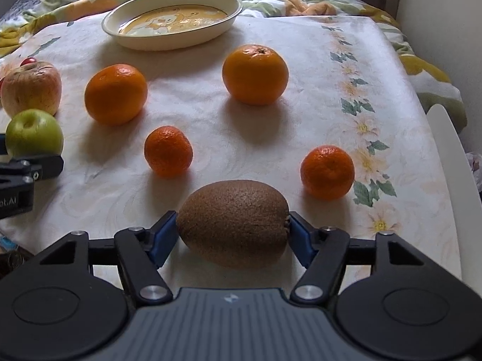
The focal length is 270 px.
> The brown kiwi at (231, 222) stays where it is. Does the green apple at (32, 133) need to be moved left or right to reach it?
right
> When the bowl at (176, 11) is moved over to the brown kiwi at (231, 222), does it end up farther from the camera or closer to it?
closer
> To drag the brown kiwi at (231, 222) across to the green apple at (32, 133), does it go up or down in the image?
up
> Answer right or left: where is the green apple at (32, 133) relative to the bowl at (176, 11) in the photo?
left
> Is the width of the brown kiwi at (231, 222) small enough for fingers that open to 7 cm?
yes
